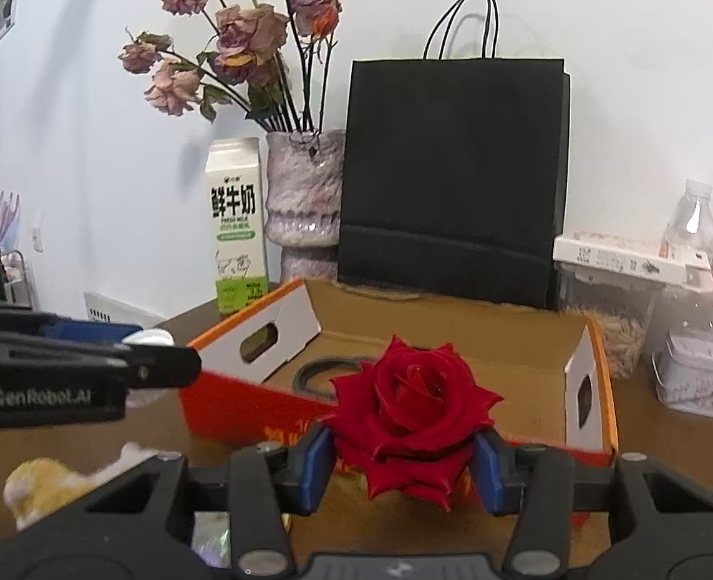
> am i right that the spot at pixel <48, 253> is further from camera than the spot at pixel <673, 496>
yes
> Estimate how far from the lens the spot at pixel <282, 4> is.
63.8 centimeters
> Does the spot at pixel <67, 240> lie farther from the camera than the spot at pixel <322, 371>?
yes
